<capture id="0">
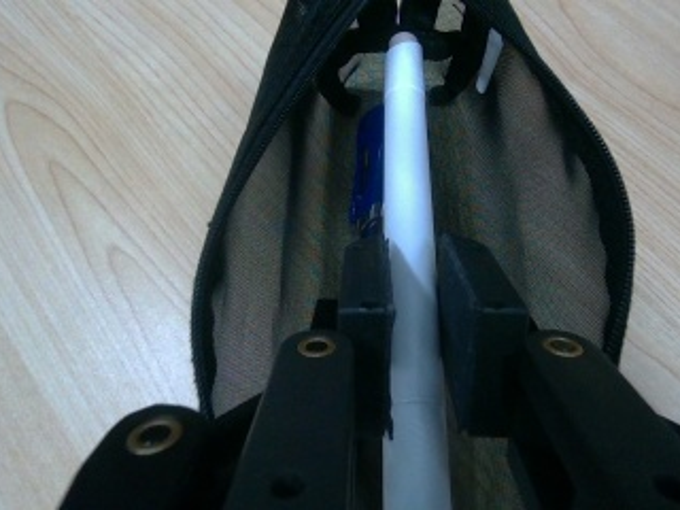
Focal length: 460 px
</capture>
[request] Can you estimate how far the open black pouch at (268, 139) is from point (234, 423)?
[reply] approx. 0.065 m
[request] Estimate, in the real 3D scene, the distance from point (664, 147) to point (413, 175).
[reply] approx. 0.127 m
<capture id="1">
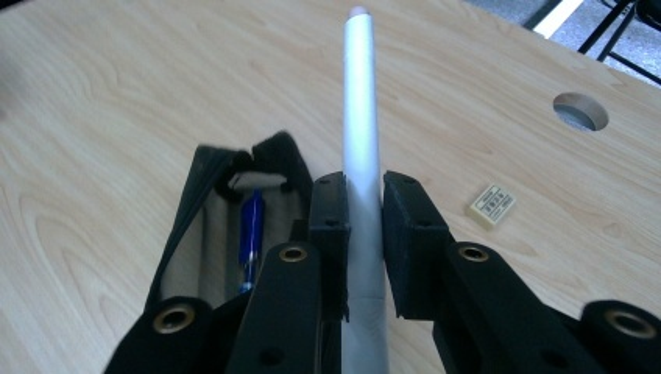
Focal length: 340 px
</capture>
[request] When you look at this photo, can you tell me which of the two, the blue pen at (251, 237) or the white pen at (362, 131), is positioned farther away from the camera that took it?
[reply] the blue pen
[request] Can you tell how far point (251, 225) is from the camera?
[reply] approx. 0.250 m
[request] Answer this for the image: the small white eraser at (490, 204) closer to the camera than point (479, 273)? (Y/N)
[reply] N
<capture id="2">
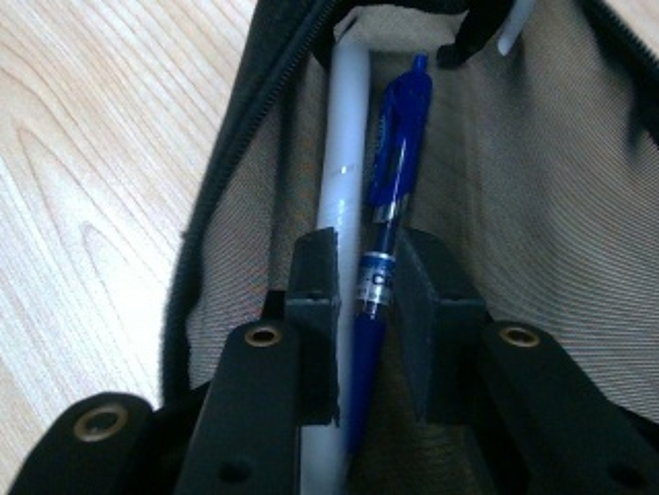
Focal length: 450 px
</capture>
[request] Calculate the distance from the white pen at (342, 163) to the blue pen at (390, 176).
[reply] approx. 0.015 m
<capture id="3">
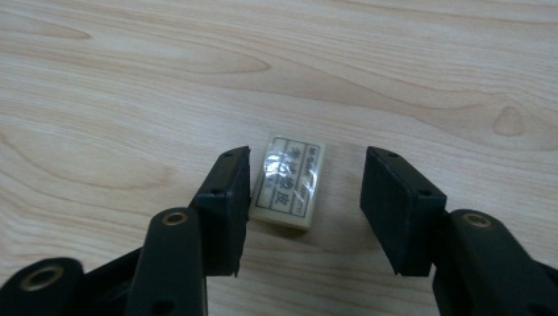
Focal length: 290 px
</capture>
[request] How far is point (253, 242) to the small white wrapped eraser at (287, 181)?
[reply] approx. 0.027 m
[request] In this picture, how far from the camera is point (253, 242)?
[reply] approx. 0.107 m
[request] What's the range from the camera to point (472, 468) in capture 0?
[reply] approx. 0.144 m
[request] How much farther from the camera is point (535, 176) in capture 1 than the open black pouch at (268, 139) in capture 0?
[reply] 0.174 m
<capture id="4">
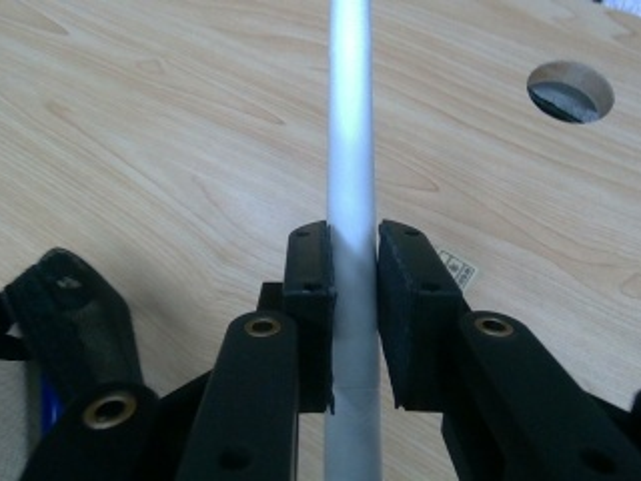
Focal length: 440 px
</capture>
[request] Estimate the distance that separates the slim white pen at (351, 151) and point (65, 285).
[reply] approx. 0.115 m
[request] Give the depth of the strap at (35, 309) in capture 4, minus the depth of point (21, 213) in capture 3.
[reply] 0.027 m
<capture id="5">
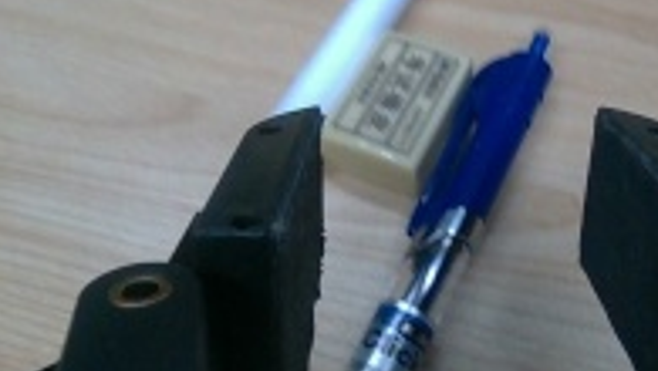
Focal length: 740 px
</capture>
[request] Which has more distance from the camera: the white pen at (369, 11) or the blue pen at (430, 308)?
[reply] the white pen
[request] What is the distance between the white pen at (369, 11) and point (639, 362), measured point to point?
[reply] approx. 0.110 m
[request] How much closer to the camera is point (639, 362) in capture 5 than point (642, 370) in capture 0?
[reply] 0.069 m
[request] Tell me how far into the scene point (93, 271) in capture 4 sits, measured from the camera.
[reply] approx. 0.173 m
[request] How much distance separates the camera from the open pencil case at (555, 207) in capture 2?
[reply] approx. 0.152 m
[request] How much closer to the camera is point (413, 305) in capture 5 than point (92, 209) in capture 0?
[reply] 0.055 m
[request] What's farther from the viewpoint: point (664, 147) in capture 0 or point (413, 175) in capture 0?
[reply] point (664, 147) in capture 0
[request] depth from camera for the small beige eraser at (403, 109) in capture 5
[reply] approx. 0.153 m
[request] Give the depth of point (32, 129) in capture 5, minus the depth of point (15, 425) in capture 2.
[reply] 0.036 m
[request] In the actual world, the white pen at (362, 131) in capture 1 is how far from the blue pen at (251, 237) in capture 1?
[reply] approx. 0.150 m
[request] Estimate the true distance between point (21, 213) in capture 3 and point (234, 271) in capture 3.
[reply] approx. 0.103 m
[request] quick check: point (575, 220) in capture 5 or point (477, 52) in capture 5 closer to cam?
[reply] point (575, 220) in capture 5
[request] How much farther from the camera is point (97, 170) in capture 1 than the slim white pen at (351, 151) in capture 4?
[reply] 0.152 m
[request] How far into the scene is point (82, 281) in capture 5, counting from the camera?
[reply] approx. 0.156 m
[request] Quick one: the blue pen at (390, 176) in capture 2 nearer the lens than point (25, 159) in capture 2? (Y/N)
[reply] Y
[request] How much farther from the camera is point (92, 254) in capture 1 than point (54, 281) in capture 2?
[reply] 0.087 m
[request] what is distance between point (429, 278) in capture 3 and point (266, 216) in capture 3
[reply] approx. 0.061 m
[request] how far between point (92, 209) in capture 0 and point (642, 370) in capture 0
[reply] approx. 0.215 m
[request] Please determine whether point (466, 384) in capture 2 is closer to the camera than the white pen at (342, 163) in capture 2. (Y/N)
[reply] Y
